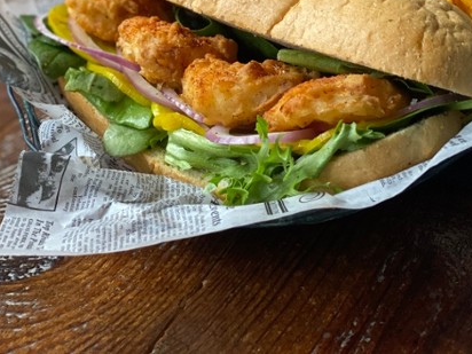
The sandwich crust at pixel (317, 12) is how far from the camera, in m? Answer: 0.556m from the camera.
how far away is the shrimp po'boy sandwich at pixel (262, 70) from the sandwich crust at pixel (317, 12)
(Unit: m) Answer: About 0.032m, straight-line.
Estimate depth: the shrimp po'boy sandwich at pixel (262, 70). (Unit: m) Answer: Roughly 0.562m.
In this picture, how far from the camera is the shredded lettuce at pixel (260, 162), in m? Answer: 0.536m.
